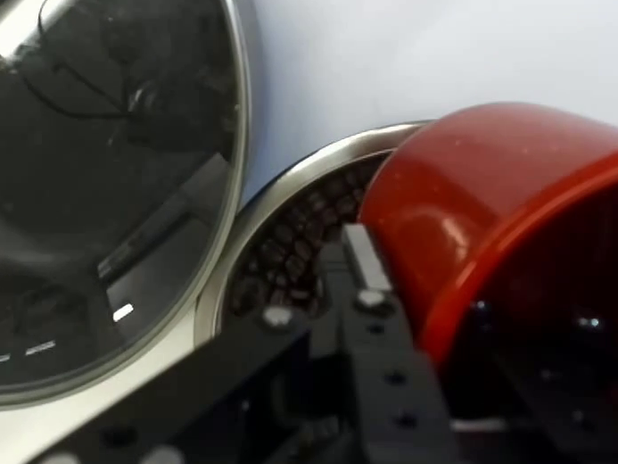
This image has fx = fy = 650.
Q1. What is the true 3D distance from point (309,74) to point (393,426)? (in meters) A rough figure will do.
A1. 0.25 m

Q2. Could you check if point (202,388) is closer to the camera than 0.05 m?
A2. No

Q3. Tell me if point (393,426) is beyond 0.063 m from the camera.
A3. Yes

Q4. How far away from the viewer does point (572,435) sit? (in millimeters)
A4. 97 mm

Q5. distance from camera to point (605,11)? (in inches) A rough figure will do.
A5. 12 in

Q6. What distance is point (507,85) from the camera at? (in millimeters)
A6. 315 mm

